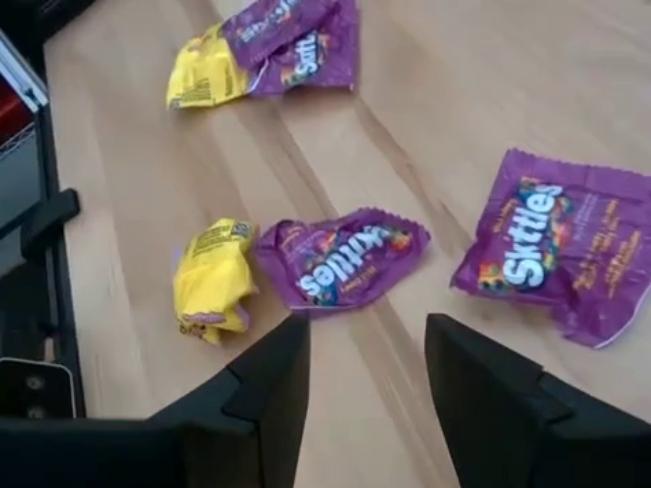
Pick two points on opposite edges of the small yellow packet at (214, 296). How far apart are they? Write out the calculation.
True span: about 6.4 cm
Edge pixels: (214, 223), (214, 342)
Apparent span = 342 - 223 = 119 px
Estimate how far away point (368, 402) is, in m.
0.195
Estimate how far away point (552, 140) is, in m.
0.210
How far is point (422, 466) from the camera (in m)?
0.177
